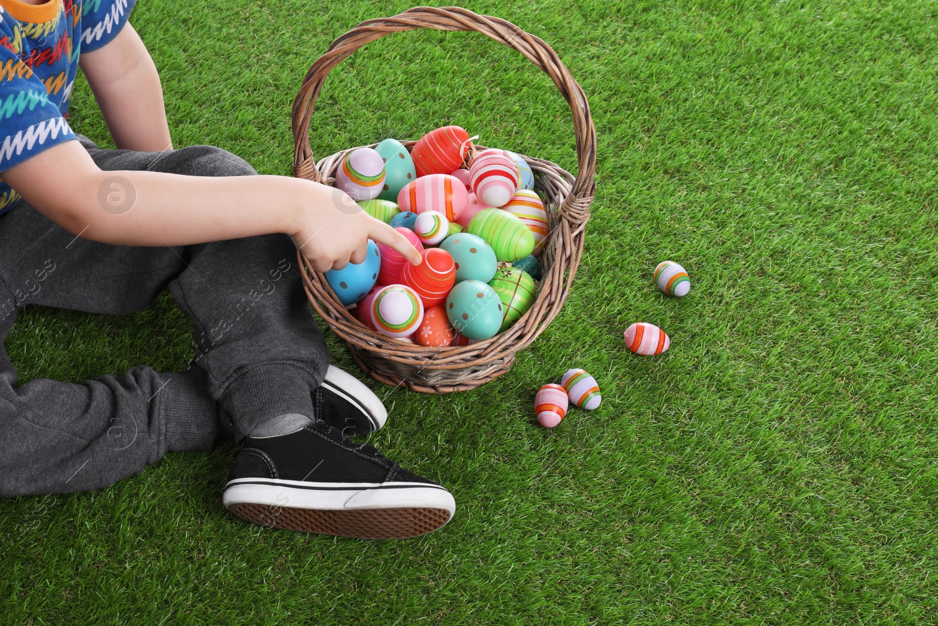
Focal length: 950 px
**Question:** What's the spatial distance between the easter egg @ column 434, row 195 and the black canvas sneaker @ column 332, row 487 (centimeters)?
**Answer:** About 27.7 centimetres apart.

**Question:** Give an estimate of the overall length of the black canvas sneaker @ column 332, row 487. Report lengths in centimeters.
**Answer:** Looks like 17.9 centimetres.

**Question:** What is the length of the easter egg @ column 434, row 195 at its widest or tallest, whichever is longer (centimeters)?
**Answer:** close to 6.3 centimetres

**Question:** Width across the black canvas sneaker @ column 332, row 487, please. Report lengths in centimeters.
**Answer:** Roughly 7.9 centimetres.

